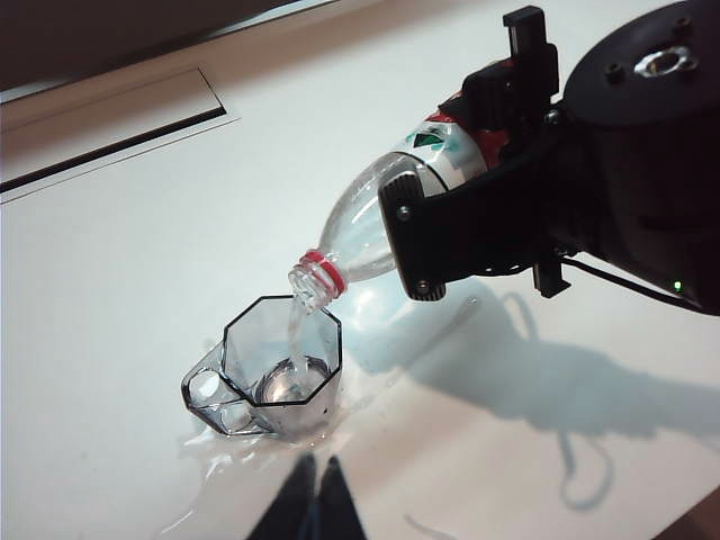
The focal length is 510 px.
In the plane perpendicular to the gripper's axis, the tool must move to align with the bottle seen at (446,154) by 0.049 m to the right and 0.000 m up.
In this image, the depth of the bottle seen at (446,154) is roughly 0.278 m.
